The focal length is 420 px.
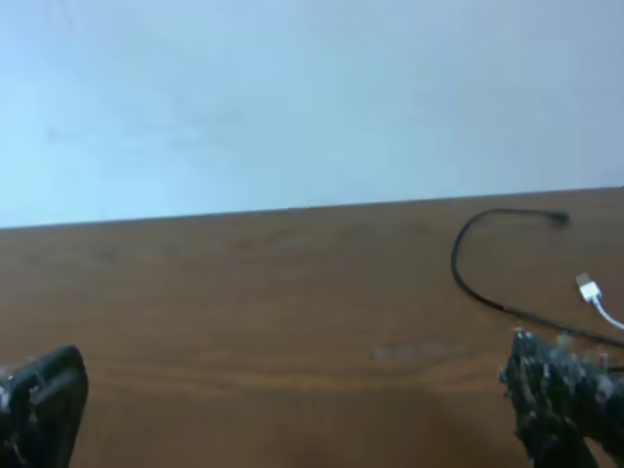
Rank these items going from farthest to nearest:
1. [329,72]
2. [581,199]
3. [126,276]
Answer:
[581,199]
[329,72]
[126,276]

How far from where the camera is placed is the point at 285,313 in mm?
420

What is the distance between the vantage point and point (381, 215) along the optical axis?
0.599 metres

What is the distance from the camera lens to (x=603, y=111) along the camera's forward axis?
56.9 cm

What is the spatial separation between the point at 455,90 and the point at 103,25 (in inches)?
18.02

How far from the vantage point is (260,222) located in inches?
23.78

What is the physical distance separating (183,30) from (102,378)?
413 mm

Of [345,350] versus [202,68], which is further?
[202,68]

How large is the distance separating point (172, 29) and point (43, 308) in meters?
0.369

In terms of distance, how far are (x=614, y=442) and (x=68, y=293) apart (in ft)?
1.750

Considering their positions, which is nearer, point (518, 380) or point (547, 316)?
point (518, 380)

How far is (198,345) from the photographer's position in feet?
1.278

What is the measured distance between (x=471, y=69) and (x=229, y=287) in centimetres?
40.6

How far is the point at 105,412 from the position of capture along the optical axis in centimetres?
32.5

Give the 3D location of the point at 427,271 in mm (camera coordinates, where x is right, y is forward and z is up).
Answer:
(125, 471, -41)

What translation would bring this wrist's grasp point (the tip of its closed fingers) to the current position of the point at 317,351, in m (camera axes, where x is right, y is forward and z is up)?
(0.011, 0.277, -0.069)

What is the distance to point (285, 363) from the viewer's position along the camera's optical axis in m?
0.363

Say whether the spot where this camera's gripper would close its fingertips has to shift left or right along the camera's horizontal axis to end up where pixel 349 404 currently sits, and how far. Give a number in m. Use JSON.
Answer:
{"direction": "right", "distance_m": 0.034}

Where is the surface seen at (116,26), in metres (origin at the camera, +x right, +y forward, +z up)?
(-0.247, 0.512, 0.262)

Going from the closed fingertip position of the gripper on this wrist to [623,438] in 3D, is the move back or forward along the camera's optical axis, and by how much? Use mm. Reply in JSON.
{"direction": "back", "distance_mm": 29}

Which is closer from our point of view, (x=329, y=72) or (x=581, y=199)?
(x=329, y=72)

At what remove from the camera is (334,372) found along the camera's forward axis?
349 millimetres

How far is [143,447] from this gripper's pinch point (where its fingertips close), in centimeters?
26.2

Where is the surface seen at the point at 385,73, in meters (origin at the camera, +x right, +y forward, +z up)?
(0.093, 0.545, 0.205)

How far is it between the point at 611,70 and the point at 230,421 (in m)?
0.603

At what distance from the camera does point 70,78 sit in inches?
21.31

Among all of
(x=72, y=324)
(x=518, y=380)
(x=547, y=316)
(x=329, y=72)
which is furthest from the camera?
(x=329, y=72)
